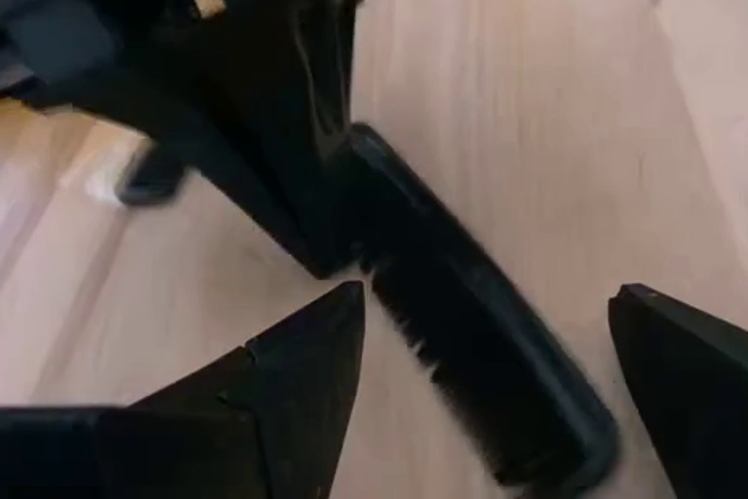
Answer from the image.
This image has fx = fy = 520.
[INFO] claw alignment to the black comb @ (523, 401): 0.8 centimeters to the right, then 1.9 centimeters down
